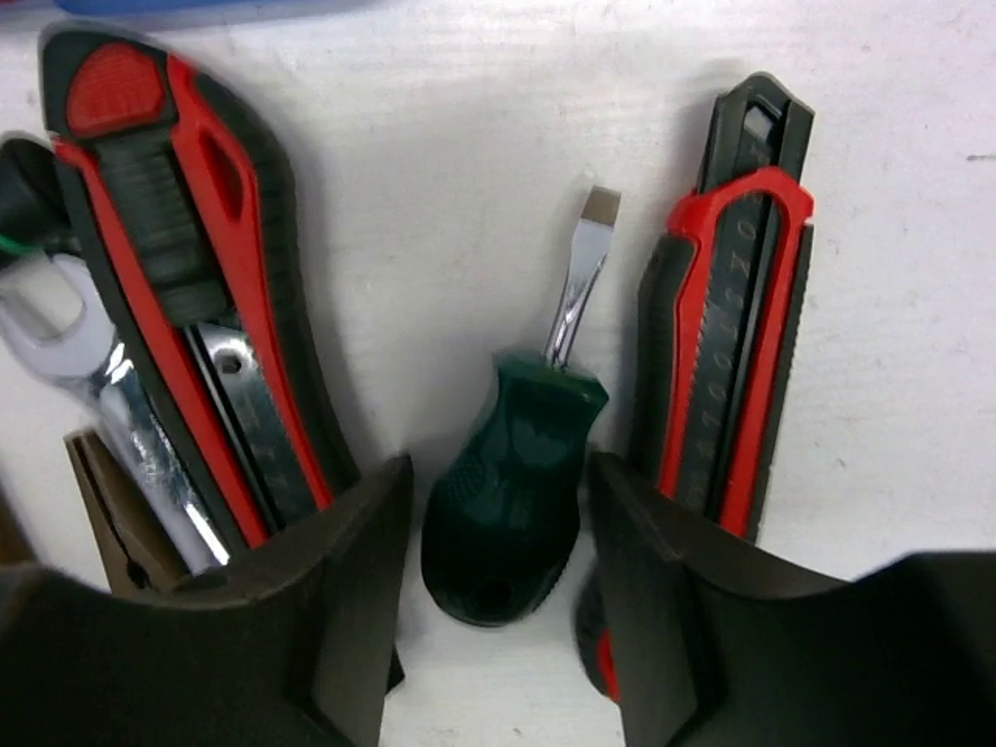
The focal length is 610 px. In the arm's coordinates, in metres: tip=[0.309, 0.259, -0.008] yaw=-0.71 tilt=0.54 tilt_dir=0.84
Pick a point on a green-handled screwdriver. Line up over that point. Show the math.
Green-handled screwdriver: at (500, 529)
Going straight down, the gripper lands at: (497, 473)
Offset right in the image ≈ 0.000 m
Offset up in the image ≈ -0.004 m
Image right, in the arm's axes = (cos(yaw), sin(yaw)) = (cos(-0.71), sin(-0.71)) = (0.758, -0.652)
Image up, in the arm's axes = (-sin(yaw), cos(yaw)) = (0.652, 0.758)
Move = offset right × image right + offset up × image up = 0.000 × (0.758, -0.652) + (-0.004) × (0.652, 0.758) = (-0.003, -0.003) m
New position = tip + move = (0.309, 0.259) + (-0.003, -0.003) = (0.306, 0.256) m
Distance to move = √((-0.003)² + (-0.003)²) = 0.004 m
Lined up to begin with (within 0.02 m)? 0.004 < 0.02, so yes
